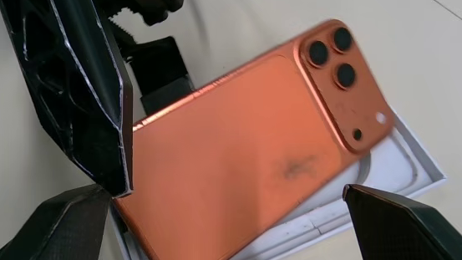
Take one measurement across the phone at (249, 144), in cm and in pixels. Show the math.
Real size: about 7.2 cm
Opposite edges: (209, 84), (292, 208)
Size in the image = sqrt((292 - 209)^2 + (208 - 84)^2) = 149 px
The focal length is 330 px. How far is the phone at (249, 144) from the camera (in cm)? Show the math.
Depth = focal length * real size / size in the image = 330 * 7.2 / 149 = 15.9 cm
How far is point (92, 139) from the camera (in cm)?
8.3
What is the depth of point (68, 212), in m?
0.07
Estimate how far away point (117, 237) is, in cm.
17.7
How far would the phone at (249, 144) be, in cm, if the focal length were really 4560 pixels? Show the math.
Depth = focal length * real size / size in the image = 4560 * 7.2 / 149 = 220.3 cm
